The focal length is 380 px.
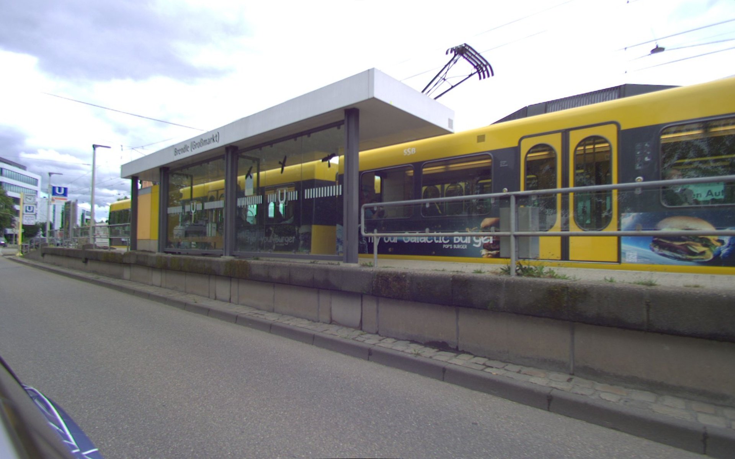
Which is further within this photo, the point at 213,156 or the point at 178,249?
the point at 178,249

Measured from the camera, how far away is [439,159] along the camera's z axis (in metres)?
7.46

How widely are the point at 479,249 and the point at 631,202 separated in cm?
235

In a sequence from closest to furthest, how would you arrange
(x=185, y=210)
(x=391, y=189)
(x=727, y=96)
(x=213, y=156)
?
1. (x=727, y=96)
2. (x=213, y=156)
3. (x=185, y=210)
4. (x=391, y=189)

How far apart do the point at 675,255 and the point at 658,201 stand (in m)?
0.73

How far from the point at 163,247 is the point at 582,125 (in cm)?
1009

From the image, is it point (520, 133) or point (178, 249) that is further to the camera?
point (178, 249)

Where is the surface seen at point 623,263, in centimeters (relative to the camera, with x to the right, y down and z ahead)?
(370, 49, 540)

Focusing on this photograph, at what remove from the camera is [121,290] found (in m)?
10.3

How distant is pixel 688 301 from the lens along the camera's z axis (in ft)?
9.70

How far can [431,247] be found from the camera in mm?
7502

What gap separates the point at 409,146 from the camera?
803cm

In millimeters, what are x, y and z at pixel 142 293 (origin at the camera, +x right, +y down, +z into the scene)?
(-5435, 1582, 9461)

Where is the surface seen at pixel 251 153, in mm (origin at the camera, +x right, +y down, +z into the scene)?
(-2502, -1655, 8652)

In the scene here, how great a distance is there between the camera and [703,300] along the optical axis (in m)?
2.89

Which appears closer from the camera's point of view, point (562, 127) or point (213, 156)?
point (562, 127)

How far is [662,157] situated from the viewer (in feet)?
16.9

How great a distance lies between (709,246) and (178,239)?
34.4ft

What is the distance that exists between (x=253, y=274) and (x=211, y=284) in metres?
1.83

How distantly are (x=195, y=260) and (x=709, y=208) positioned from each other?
29.4ft

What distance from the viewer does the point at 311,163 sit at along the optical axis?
1011 centimetres

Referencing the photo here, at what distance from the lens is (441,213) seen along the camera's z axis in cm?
759

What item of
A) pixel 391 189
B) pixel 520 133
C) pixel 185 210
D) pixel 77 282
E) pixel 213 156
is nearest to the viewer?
pixel 520 133
